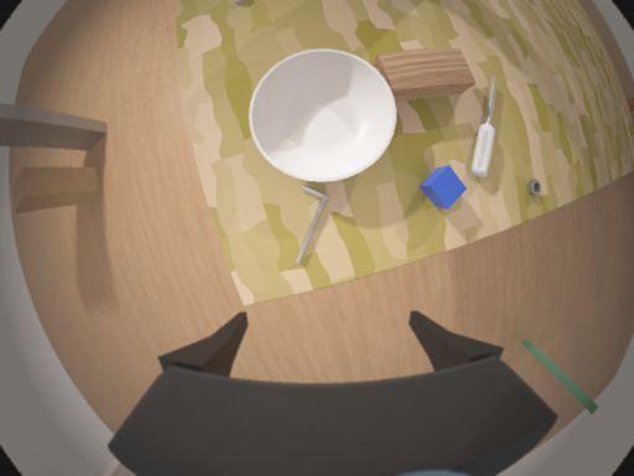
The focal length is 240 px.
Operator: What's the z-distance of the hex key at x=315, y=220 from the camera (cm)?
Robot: 23 cm
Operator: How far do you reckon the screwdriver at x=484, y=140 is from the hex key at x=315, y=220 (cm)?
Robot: 20 cm
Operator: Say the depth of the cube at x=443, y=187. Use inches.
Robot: 8 in
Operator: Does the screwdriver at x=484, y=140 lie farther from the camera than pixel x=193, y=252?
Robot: no
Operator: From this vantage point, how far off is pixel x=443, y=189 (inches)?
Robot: 8 in
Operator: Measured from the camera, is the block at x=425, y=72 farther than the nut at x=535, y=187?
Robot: no
